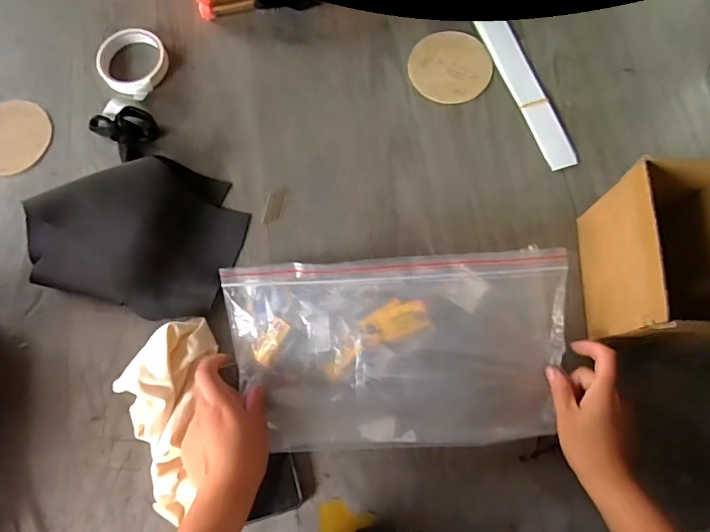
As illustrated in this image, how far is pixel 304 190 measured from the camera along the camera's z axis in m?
0.584

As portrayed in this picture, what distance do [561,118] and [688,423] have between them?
0.370 meters

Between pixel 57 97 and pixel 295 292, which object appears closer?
pixel 295 292

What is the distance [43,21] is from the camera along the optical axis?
0.642 meters

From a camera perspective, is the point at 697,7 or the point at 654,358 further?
the point at 697,7

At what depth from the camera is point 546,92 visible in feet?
1.968

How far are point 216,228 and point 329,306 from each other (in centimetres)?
16.8

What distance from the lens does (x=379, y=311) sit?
0.506m

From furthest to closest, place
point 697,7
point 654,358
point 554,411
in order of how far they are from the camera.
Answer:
point 697,7
point 654,358
point 554,411

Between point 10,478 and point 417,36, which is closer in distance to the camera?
point 10,478

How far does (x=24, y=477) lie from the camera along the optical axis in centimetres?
49.6

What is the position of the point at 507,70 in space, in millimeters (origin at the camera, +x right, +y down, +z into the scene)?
(194, -250, 608)

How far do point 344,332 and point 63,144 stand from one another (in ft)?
1.421

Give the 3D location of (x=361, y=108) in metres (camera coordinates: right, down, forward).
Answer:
(0.009, -0.200, 0.605)

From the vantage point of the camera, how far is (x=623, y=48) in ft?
1.974

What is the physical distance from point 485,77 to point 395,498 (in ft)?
1.687

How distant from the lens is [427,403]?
1.614 ft

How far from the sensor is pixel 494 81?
606mm

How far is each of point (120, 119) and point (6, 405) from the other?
34.9cm

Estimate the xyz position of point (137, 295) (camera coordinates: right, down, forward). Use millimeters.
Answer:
(-236, 32, 516)

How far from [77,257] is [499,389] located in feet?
1.558

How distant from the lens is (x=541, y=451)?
492 mm

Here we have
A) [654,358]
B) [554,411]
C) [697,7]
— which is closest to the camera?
[554,411]
